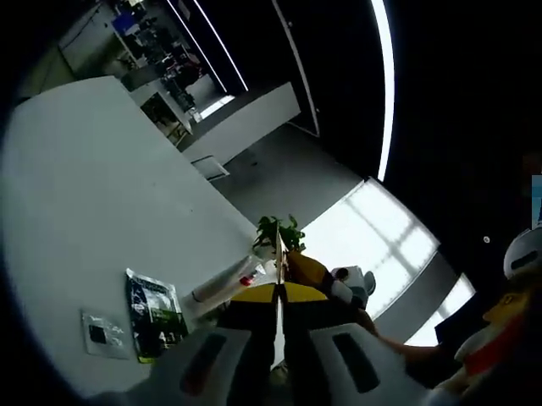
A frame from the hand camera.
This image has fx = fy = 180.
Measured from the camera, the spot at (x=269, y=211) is 304.3 cm away.
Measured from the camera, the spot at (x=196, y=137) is 258.3 cm away.
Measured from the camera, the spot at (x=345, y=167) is 305.1 cm away.
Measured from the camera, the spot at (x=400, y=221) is 225.3 cm away.
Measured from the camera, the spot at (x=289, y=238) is 110.2 cm away.
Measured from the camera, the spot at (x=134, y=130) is 51.5 cm away.
